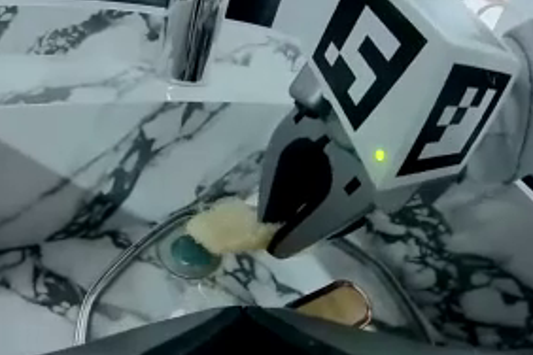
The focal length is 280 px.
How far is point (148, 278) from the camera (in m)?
0.23
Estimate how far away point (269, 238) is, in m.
0.22
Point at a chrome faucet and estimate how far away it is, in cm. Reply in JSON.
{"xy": [195, 23], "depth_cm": 19.5}
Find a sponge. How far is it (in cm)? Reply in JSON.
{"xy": [225, 229], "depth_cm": 22.8}
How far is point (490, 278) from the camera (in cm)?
21.1
